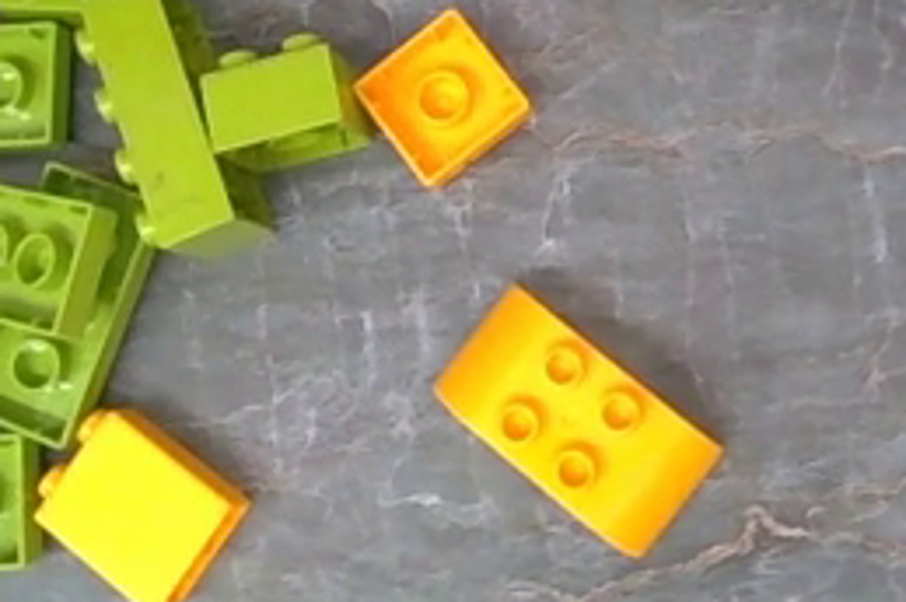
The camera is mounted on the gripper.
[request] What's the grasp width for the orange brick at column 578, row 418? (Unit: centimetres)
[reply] 3.3
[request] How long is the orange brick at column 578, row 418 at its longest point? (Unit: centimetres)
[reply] 6.0
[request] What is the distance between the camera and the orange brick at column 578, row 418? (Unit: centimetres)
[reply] 30.7
